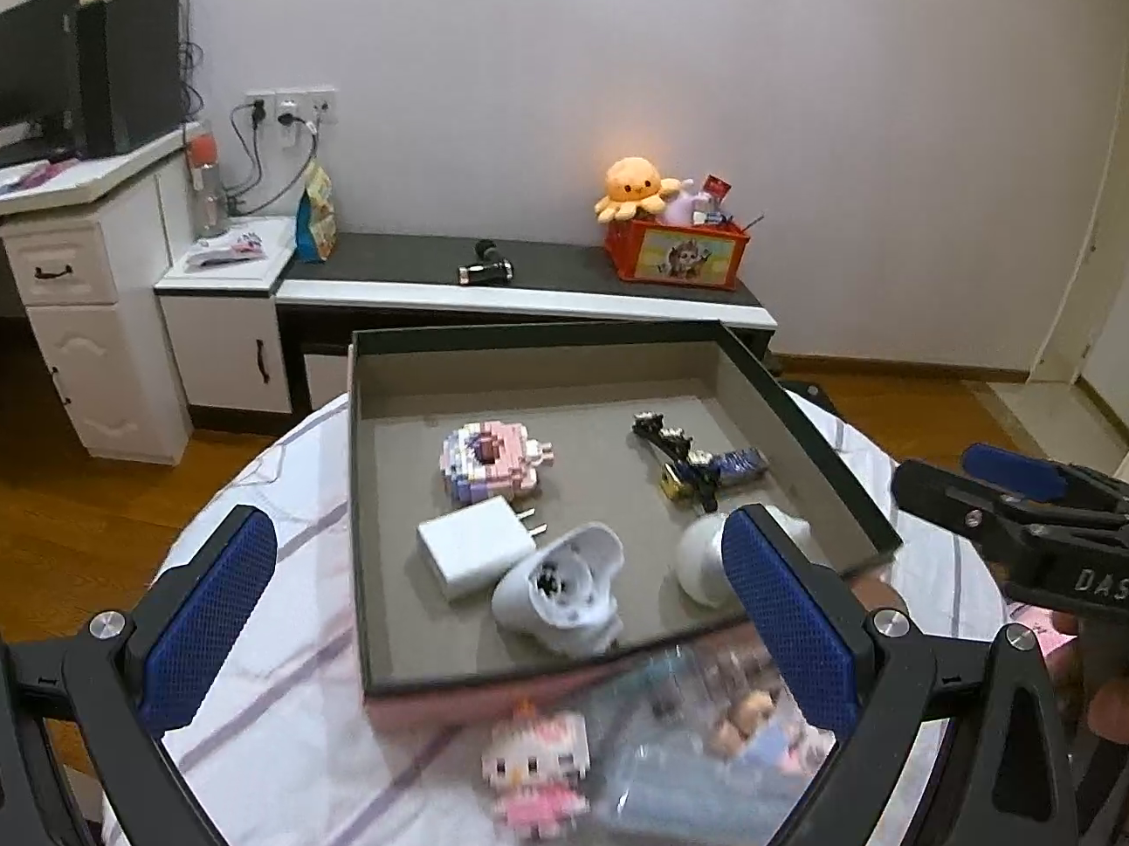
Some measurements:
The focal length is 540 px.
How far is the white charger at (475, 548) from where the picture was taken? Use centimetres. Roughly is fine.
25 centimetres
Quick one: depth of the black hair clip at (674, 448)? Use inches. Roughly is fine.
13 inches
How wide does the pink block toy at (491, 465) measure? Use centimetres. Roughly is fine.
7 centimetres
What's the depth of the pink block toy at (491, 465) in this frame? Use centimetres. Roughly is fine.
29 centimetres
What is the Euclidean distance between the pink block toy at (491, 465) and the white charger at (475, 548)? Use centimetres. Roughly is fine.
5 centimetres
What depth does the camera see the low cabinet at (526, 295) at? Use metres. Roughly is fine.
1.17 metres
